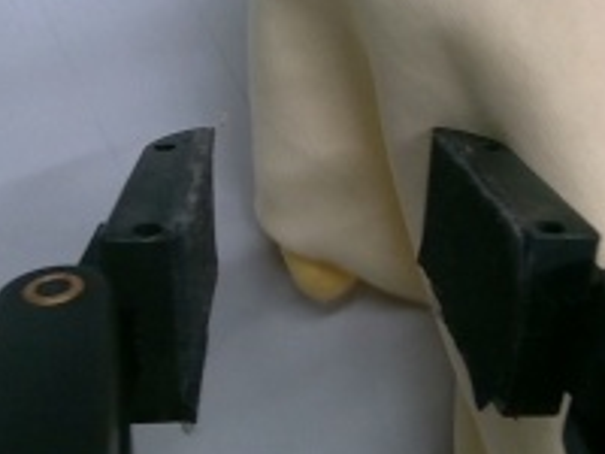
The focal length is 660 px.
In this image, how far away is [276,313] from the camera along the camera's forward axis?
15.0 centimetres

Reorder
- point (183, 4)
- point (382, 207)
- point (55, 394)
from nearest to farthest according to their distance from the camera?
point (55, 394) < point (382, 207) < point (183, 4)

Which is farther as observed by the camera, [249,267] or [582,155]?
[249,267]

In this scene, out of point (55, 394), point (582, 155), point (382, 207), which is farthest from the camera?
point (382, 207)

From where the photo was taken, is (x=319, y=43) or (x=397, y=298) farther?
(x=397, y=298)

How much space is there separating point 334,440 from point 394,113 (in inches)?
2.86

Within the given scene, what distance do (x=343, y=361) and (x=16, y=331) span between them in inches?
3.66

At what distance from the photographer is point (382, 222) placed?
5.45 inches

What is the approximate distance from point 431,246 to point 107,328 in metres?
0.057

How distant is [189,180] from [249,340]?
0.060 metres

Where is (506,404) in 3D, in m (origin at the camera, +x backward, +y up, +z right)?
(-0.085, -0.023, 0.026)

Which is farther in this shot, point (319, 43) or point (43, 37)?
point (43, 37)

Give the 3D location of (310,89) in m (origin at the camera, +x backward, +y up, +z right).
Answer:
(-0.125, 0.026, 0.001)

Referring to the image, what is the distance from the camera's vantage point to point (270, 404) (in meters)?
0.142

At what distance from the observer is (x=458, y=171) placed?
0.097m

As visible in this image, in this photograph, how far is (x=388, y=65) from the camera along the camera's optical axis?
109 mm

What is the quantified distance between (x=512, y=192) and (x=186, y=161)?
0.048m

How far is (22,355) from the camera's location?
0.064 meters

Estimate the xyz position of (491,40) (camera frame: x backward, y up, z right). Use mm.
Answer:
(-101, 28, 29)

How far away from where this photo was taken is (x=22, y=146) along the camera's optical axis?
0.492ft

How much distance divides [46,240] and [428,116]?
87mm

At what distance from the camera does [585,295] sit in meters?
0.081

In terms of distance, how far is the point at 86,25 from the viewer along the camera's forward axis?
0.540ft
